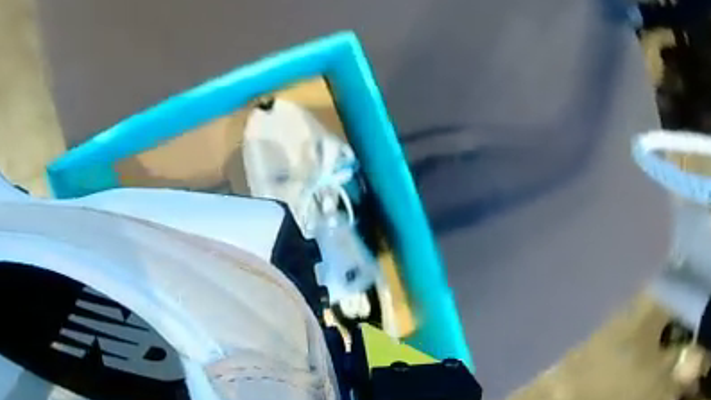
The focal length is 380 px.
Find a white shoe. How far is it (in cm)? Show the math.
Pixel: (299, 164)
Edge pixels: (255, 108), (380, 278)
Size in pixels = √((380 − 255)² + (278 − 108)²) = 211 px
True size ≈ 21.0 cm
Distance from the camera = focal length × true size / size in pixels = 380 × 21.0 / 211 = 37.8 cm
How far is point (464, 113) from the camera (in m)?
0.477
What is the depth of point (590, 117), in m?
0.519
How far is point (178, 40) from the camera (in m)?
0.408
